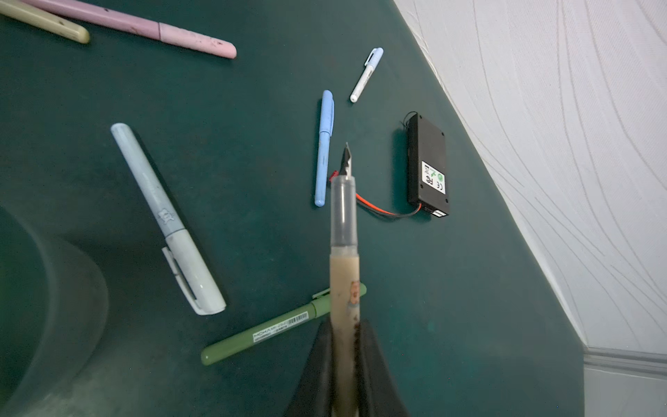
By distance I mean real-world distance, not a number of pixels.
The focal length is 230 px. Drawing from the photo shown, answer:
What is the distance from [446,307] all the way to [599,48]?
0.443m

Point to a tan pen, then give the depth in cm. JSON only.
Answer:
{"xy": [342, 252], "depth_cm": 9.2}

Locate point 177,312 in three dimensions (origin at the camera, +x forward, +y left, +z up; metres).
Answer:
(0.152, 0.110, -0.068)

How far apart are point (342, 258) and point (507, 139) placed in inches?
21.23

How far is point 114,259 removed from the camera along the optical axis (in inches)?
5.65

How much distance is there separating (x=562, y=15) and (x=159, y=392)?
0.640m

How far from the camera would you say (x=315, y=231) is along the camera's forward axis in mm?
230

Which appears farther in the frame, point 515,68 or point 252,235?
point 515,68

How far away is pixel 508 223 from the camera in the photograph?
49.6 cm

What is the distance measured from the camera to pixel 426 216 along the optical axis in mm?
340

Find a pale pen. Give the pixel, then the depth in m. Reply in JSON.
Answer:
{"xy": [166, 217], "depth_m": 0.156}

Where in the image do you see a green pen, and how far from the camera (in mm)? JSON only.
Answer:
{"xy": [274, 328], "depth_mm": 173}

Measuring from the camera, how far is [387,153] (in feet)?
1.094

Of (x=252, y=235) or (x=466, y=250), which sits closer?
(x=252, y=235)

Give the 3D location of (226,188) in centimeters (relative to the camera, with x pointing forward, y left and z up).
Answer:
(19.4, 9.9, 1.0)

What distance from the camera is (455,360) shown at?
284 mm

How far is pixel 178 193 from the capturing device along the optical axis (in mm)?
173

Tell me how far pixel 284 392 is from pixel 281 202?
140 mm

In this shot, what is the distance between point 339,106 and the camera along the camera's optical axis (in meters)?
0.304

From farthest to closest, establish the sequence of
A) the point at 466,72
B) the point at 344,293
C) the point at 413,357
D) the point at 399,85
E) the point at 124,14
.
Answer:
the point at 466,72, the point at 399,85, the point at 413,357, the point at 124,14, the point at 344,293
